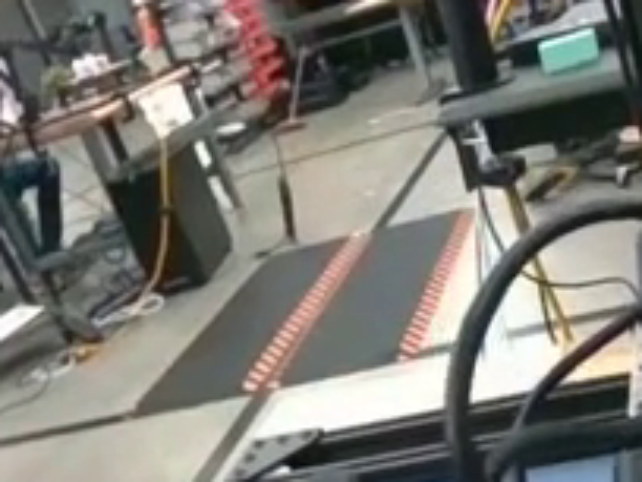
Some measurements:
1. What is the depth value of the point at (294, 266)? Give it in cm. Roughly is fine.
411cm
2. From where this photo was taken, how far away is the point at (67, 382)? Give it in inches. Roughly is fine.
148in
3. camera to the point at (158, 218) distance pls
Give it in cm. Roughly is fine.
432cm
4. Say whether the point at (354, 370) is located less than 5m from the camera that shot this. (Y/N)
Y
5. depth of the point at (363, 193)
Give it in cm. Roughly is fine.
459cm
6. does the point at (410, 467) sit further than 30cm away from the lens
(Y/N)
Y
